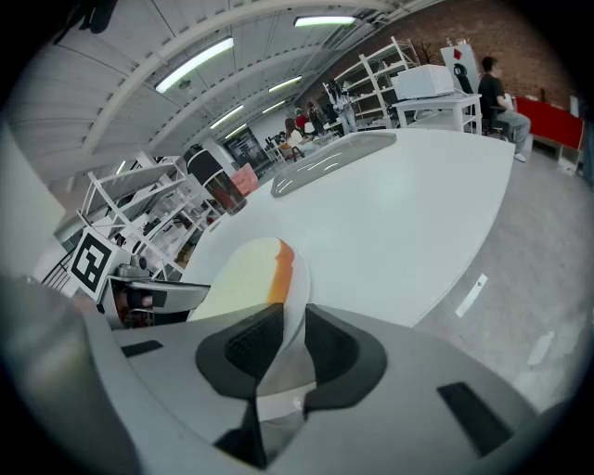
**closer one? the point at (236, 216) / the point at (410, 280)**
The point at (410, 280)

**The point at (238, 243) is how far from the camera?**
About 291 mm

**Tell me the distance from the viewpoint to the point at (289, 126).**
About 2712 mm

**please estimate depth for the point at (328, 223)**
About 190 mm

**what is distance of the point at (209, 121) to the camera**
About 3635 mm

